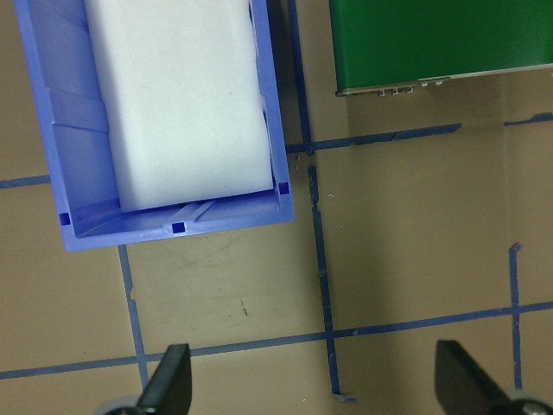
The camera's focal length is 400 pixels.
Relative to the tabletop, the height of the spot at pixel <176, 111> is 0.03 metres.
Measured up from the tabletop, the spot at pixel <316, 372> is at 0.00 metres.
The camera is 0.48 metres above the tabletop.
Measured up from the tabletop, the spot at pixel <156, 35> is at 0.03 metres.
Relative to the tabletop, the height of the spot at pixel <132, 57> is 0.03 metres.
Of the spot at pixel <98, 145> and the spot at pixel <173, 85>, the spot at pixel <173, 85> is lower.
